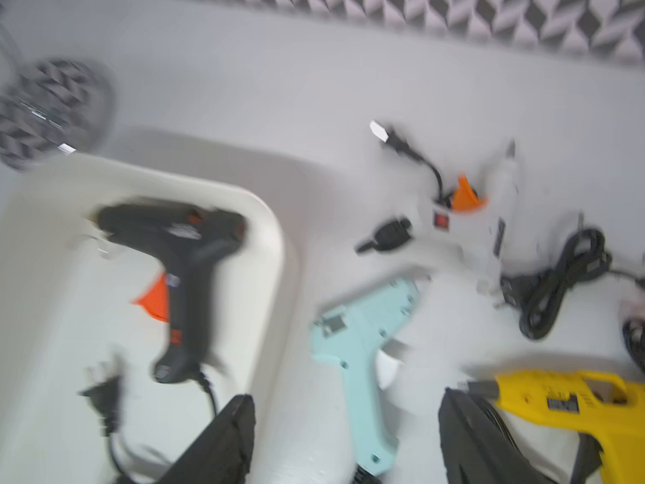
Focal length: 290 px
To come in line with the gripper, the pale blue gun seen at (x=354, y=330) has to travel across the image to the left.
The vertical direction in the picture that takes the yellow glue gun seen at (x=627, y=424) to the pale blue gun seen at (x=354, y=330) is up.
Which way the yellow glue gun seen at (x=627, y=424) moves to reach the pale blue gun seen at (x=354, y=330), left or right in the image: left.
